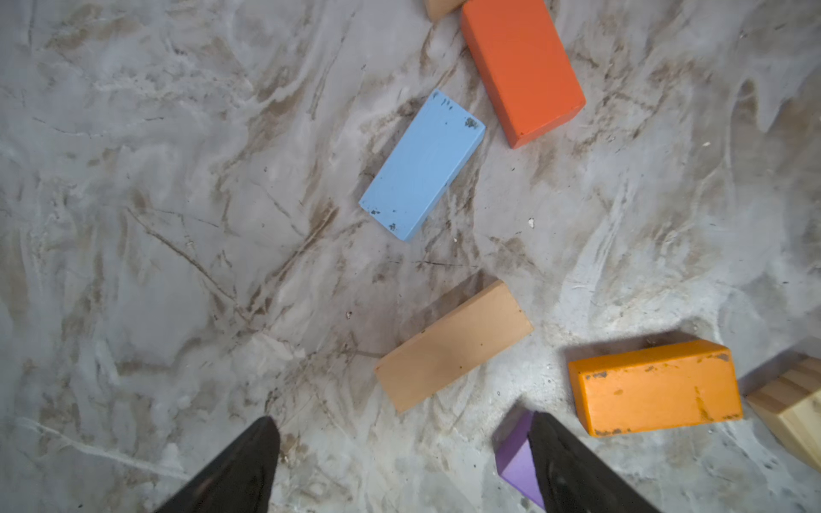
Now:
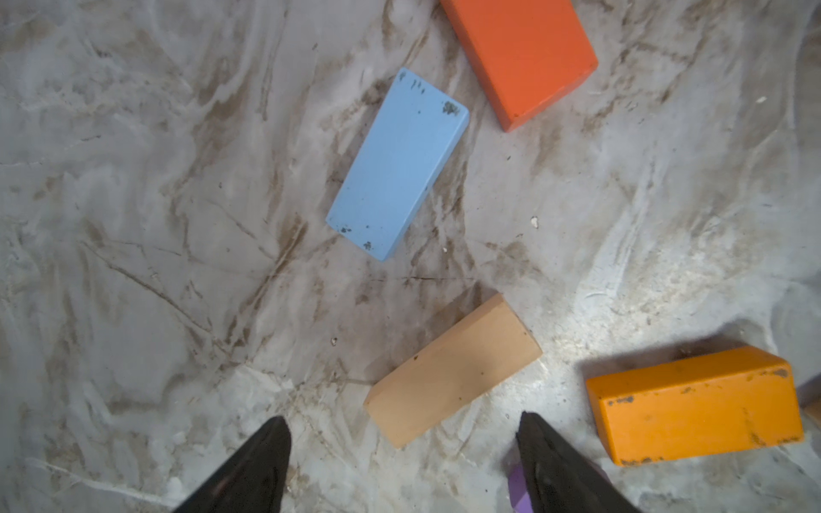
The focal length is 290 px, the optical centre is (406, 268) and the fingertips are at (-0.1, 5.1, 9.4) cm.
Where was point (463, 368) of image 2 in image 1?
[464, 340]
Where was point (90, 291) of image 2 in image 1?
[124, 253]
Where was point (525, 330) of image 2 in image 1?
[520, 309]
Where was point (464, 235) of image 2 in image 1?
[472, 229]
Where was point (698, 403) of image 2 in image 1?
[659, 380]
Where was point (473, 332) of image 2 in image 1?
[476, 308]
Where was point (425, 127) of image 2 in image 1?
[449, 135]
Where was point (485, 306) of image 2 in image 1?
[486, 289]
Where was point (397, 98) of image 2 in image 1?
[429, 111]
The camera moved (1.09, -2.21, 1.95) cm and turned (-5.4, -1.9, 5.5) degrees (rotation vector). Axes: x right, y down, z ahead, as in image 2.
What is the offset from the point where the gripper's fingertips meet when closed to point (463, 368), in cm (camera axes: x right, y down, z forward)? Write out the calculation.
In image 1: (464, 340)
Lens distortion: small
With the camera's turn undone = (464, 340) rotated by (5.4, 1.9, -5.5) degrees = (478, 306)
Parallax in y = 306 - 368 = -62 px
Pixels from centre = 306 - 268 = 38 px
Depth = (focal length · move down - pixels from centre · move ahead) / parallax = (290 · (-2.21) - 38 · 1.95) / (-62) = (-640.9 - 74.1) / (-62) = -715 / (-62) = 11.5 cm
Right of the camera ≈ 2.3 cm
Down from the camera ≈ 3.7 cm
Offset = (right, down, depth) - fingertips = (2.3, 3.7, 11.5) - (-0.1, 5.1, 9.4) = (2.4, -1.4, 2.1) cm
Between the fingers? no
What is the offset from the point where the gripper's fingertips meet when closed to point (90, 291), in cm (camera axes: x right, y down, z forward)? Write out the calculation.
In image 1: (124, 253)
Lens distortion: small
With the camera's turn undone = (124, 253) rotated by (5.4, 1.9, -5.5) degrees = (139, 252)
Parallax in x = 139 - 90 = 49 px
Pixels from centre = 139 - 406 = -267 px
Depth = (focal length · move right - pixels from centre · move ahead) / parallax = (290 · 1.09 - (-267) · 1.95) / 49 = (316.1 - (-520.65)) / 49 = 836.75 / 49 = 17.1 cm
Right of the camera ≈ -18.7 cm
Down from the camera ≈ 1.2 cm
Offset = (right, down, depth) - fingertips = (-18.7, 1.2, 17.1) - (-0.1, 5.1, 9.4) = (-18.6, -3.9, 7.7) cm
Between the fingers? no
